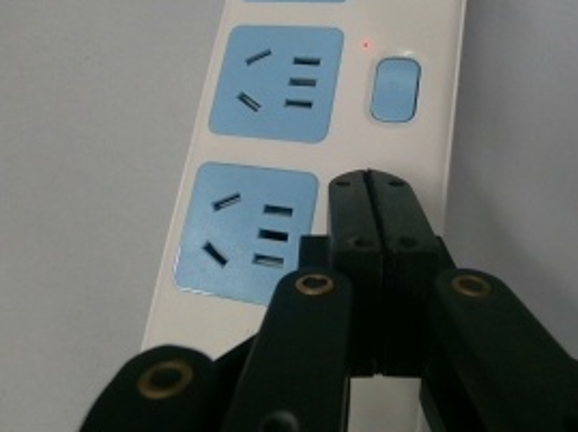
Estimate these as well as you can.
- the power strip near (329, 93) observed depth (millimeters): 124
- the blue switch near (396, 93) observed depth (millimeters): 120
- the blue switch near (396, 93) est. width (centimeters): 1
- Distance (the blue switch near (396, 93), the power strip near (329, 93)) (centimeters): 2
